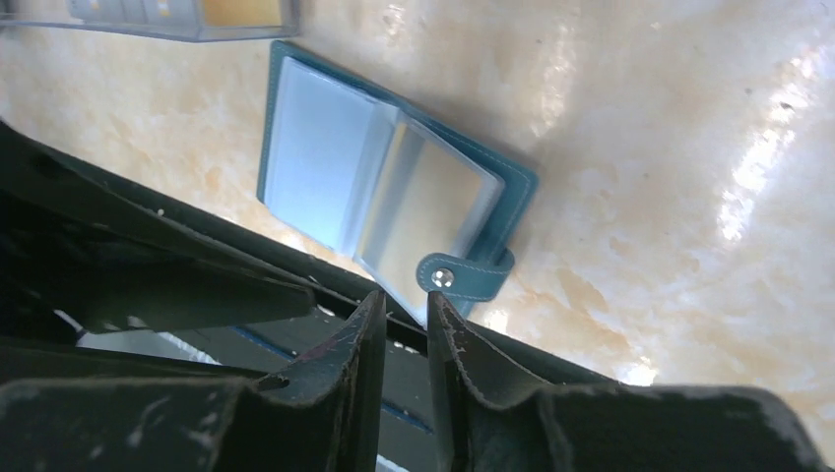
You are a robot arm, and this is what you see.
Whether the card holder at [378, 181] is to the gripper's right. Return a boolean. false
Depth to the card holder, please. Answer in a sentence. In this image, the depth of the card holder is roughly 227 mm.
